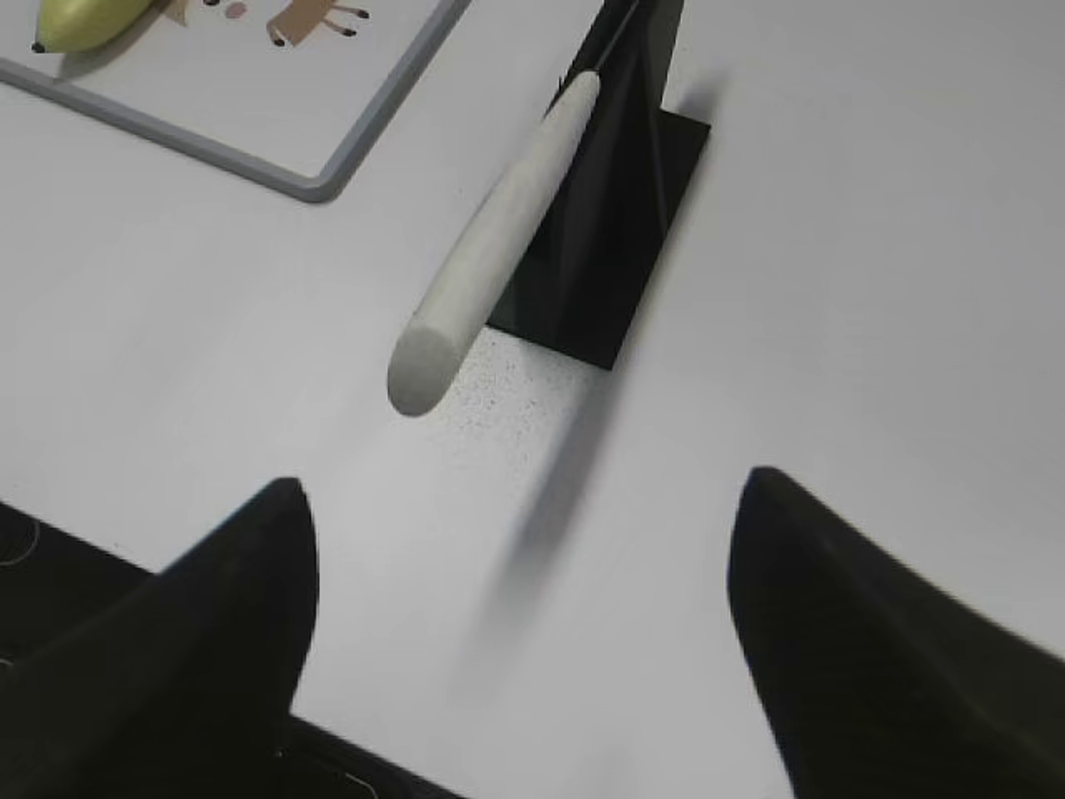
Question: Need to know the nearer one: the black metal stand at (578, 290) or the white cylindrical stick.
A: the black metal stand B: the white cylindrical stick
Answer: B

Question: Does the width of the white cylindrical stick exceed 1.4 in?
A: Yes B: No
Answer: B

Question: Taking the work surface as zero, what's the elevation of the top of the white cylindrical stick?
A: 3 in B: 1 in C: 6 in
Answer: C

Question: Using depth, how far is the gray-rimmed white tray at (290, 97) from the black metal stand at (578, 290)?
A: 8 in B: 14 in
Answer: A

